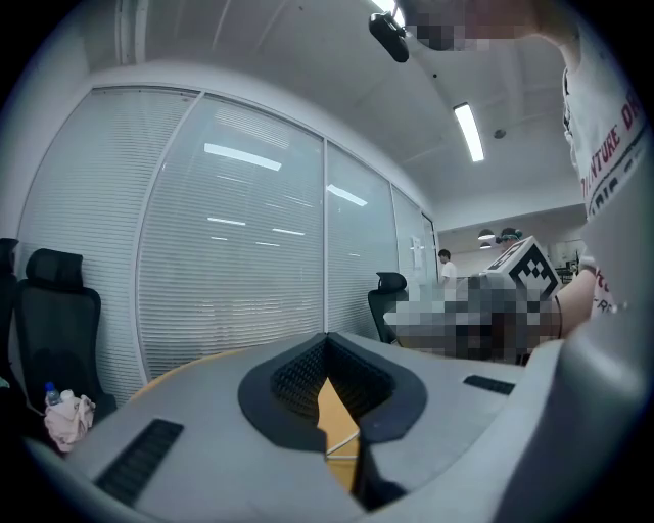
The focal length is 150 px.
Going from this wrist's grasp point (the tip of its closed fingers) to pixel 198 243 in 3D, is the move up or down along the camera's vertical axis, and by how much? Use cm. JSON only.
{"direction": "up", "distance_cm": 13.1}

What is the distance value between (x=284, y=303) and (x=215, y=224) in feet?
1.89

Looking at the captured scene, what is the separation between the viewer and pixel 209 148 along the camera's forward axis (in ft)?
2.13

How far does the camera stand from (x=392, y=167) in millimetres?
2023

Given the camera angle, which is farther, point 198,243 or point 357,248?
point 357,248

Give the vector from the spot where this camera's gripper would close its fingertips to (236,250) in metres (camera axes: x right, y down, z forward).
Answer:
(-0.474, -0.099, 0.623)

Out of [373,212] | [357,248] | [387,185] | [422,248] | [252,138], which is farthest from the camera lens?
[422,248]

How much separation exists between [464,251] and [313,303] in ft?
12.74

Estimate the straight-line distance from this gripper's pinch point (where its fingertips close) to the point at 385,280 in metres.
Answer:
1.12

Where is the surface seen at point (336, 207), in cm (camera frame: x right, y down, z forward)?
(8.2, -41.4, 119.1)

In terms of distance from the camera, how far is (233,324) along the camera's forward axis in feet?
2.23

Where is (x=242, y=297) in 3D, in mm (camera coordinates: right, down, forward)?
(-433, 198, 728)

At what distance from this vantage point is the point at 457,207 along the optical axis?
2.66 metres

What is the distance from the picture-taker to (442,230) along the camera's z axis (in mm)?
2932

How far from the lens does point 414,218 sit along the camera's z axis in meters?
2.26

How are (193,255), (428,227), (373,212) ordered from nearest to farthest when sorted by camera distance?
(193,255) → (373,212) → (428,227)

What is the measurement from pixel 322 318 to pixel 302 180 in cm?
97.8

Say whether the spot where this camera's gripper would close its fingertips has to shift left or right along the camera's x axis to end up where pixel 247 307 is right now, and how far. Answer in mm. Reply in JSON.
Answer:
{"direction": "left", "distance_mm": 419}

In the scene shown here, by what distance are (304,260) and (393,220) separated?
1.35 meters

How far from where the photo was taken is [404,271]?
5.894ft

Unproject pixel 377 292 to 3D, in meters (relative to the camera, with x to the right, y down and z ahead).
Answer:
(0.382, 0.248, 1.105)

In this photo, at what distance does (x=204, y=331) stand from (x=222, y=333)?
0.09 meters

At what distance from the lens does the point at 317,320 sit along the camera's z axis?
98.2 centimetres

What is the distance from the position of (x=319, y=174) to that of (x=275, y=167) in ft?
1.19

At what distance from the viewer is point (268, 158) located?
876 millimetres

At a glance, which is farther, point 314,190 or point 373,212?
point 373,212

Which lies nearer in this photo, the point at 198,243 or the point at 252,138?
the point at 198,243
